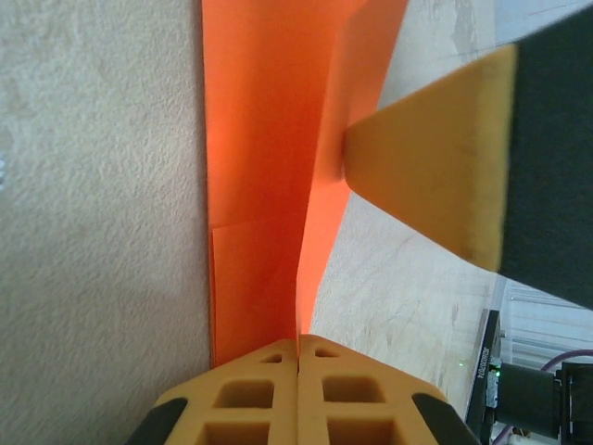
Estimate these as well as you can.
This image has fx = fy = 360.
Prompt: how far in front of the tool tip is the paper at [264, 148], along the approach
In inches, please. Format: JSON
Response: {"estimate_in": 0.8}

